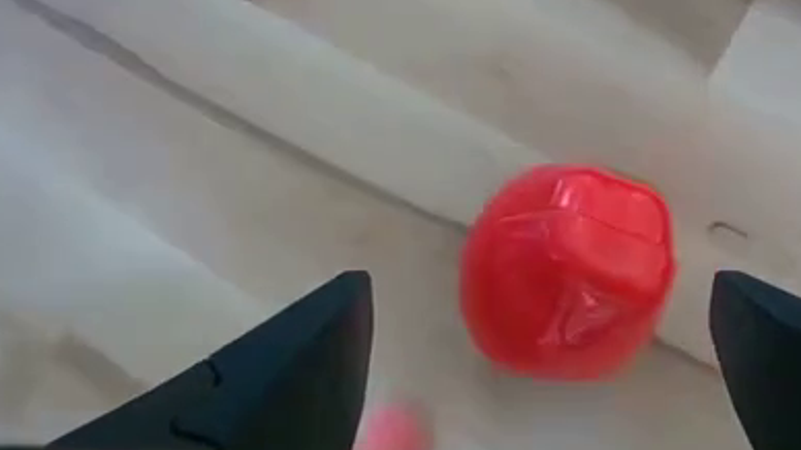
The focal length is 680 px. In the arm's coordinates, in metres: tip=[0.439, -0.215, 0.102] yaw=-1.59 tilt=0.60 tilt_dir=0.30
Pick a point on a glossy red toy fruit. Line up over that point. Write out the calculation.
Glossy red toy fruit: pixel (566, 271)
Going straight down, the gripper lands at: (587, 308)
Offset right in the image: about -0.004 m
Offset up in the image: about 0.008 m
Image right, in the arm's axes = (cos(yaw), sin(yaw)) = (cos(-1.59), sin(-1.59)) = (-0.019, -1.000)
Image up, in the arm's axes = (-sin(yaw), cos(yaw)) = (1.000, -0.019)
Move = offset right * image right + offset up * image up = -0.004 * (-0.019, -1.000) + 0.008 * (1.000, -0.019) = (0.008, 0.004) m
Goal = tip + move = (0.439, -0.215) + (0.008, 0.004) = (0.447, -0.211) m
Distance to move = sqrt(0.008^2 + 0.004^2) = 0.009 m
Lined up before moving (within 0.02 m)? 0.009 < 0.02, so yes
